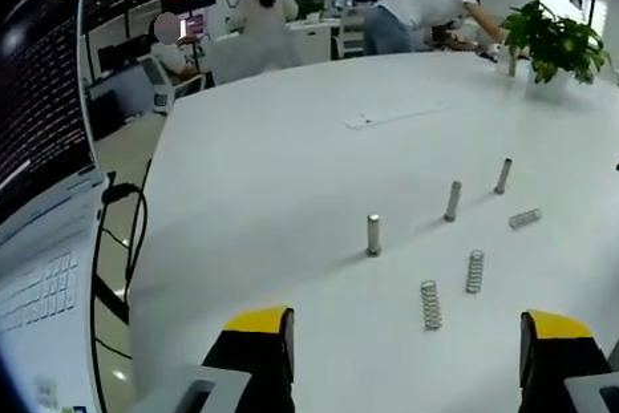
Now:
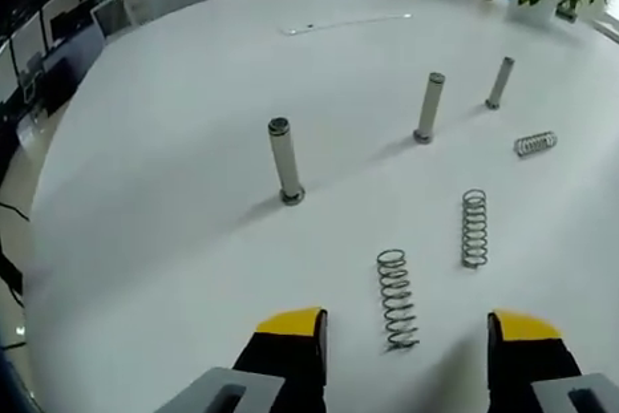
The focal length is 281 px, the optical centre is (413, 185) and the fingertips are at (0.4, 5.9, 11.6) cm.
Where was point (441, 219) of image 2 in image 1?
[456, 268]
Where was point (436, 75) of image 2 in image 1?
[456, 182]
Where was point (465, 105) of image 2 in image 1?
[481, 190]
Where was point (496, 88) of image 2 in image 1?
[500, 179]
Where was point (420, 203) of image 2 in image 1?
[445, 259]
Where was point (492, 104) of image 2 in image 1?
[499, 190]
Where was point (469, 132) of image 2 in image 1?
[481, 212]
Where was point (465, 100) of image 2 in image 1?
[482, 185]
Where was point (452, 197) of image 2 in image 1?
[463, 254]
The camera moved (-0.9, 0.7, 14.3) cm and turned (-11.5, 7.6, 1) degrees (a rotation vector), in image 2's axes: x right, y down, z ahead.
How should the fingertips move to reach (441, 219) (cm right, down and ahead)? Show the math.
In image 1: (456, 268)
Lens distortion: too large to triangulate
Depth ≈ 17.9 cm
Right of the camera = (x - centre x) * depth / focal length = (441 - 413) * 17.9 / 281 = 1.8 cm
Down from the camera = (y - centre y) * depth / focal length = (219 - 185) * 17.9 / 281 = 2.2 cm
Offset = (right, down, depth) - fingertips = (1.8, 2.2, 17.9) - (0.4, 5.9, 11.6) = (1.4, -3.7, 6.3) cm
Would closing now pinch that exact spot? no
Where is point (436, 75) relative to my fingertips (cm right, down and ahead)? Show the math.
In image 1: (456, 182)
Lens distortion: too large to triangulate
Depth ≈ 18.8 cm
Right of the camera ≈ 1.6 cm
Down from the camera ≈ -7.8 cm
Offset = (right, down, depth) - fingertips = (1.6, -7.8, 18.8) - (0.4, 5.9, 11.6) = (1.2, -13.7, 7.2) cm
Would closing now pinch that exact spot? no
